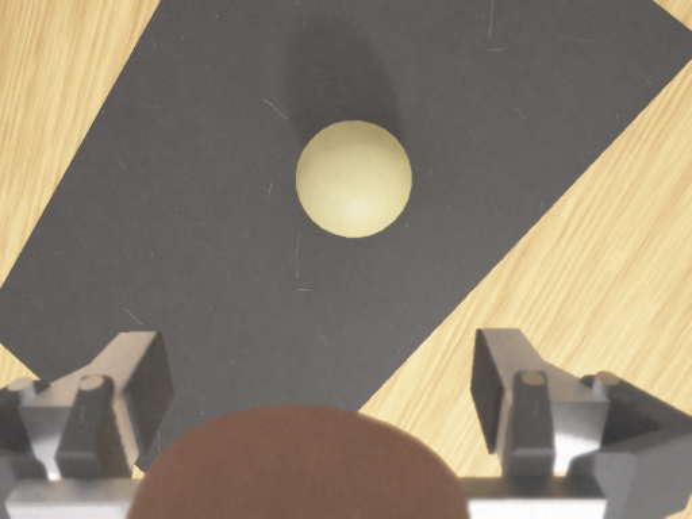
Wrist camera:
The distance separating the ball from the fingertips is 11.6cm.
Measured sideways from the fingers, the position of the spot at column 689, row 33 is 16.0cm right.
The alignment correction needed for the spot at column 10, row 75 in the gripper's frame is 20.6cm left and 4.1cm up.
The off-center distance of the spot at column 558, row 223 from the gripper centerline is 11.3cm right.
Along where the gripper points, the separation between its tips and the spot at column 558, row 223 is 14.2cm.
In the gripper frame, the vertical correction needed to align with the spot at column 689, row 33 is 7.0cm up.
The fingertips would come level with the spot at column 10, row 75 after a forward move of 23.5cm.
